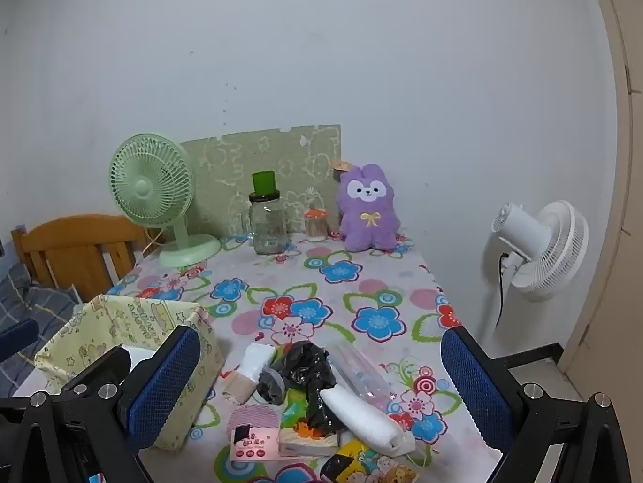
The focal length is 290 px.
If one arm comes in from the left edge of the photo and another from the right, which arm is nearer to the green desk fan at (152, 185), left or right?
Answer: left
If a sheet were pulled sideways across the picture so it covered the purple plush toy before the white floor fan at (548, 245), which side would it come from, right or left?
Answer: left
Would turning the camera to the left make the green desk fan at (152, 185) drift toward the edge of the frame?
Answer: no
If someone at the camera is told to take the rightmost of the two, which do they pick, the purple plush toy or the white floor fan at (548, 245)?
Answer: the white floor fan
